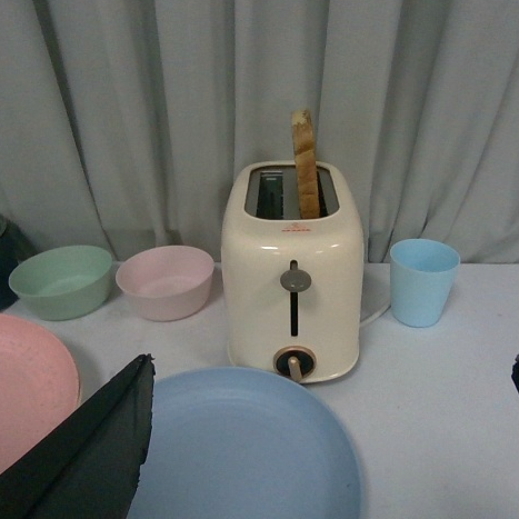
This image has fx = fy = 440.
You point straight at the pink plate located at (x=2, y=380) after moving 11.2 in to the left and 10.0 in down.
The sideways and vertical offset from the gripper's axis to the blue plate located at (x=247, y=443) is 1.4 in to the left and 9.9 in down.
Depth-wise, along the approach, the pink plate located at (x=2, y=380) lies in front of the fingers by 9.4 in.
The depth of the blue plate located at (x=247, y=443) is 14.6 in.
